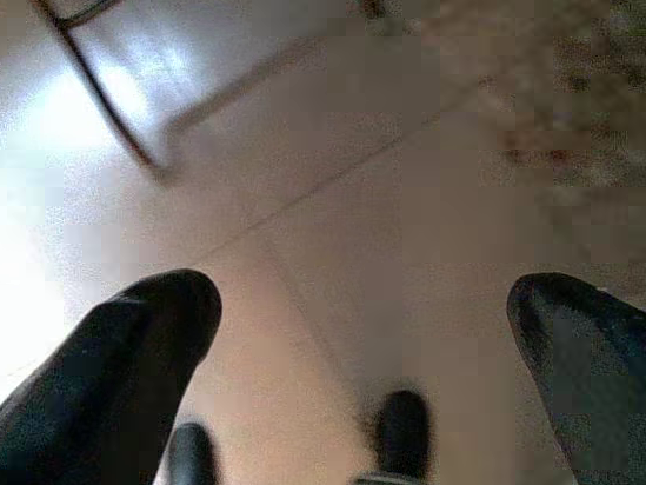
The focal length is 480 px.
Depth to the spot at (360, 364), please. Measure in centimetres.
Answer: 58.6 cm
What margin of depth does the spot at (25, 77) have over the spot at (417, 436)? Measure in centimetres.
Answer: 22.9 cm
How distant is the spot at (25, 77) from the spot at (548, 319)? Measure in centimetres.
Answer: 90.0 cm
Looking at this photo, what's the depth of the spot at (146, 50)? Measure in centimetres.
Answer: 72.6 cm
